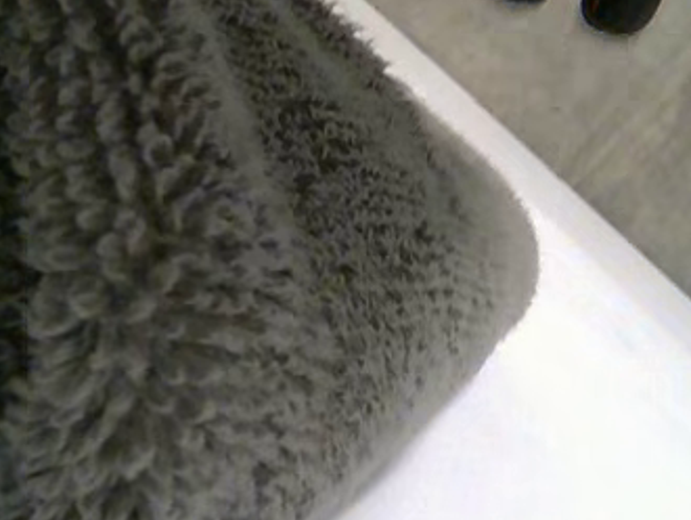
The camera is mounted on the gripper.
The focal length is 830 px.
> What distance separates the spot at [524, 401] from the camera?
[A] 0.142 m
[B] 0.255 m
B
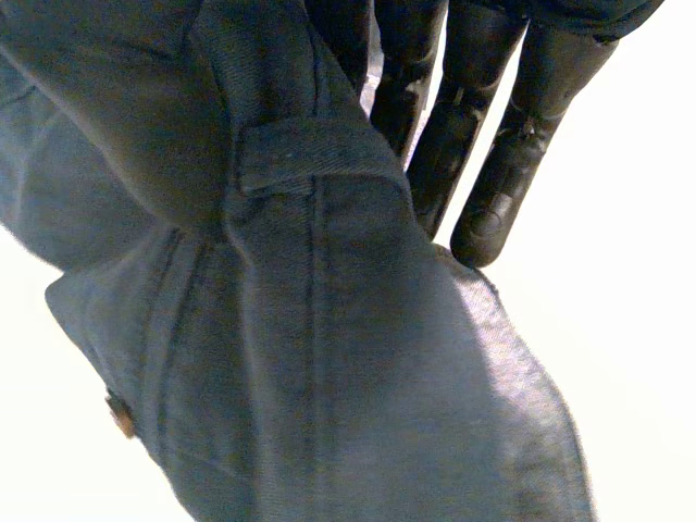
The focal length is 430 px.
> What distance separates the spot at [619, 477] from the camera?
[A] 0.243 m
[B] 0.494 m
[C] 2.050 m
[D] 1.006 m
B
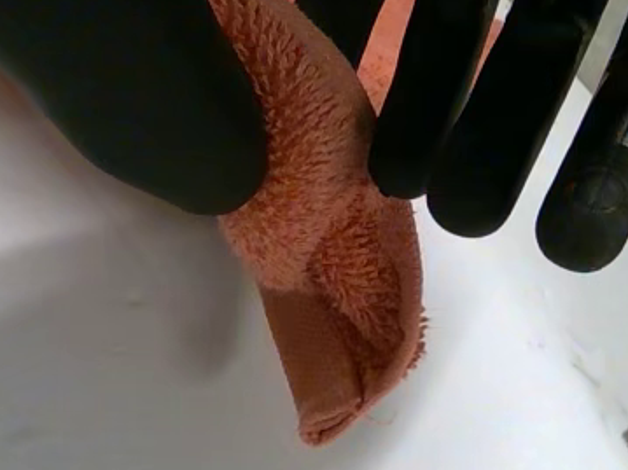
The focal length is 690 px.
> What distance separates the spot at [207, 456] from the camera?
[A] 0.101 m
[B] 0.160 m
B
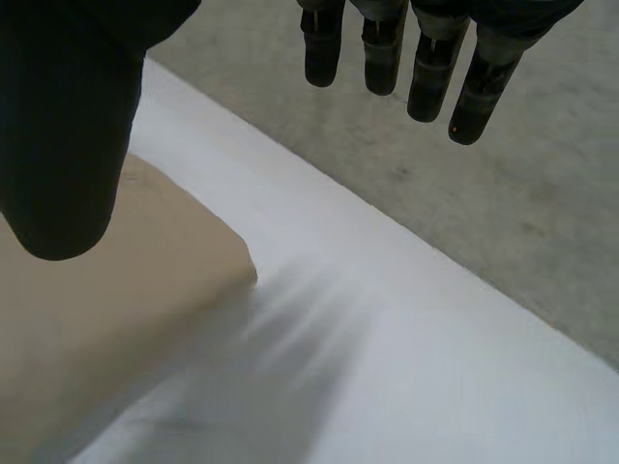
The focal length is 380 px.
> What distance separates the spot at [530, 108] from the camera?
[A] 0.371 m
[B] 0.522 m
B
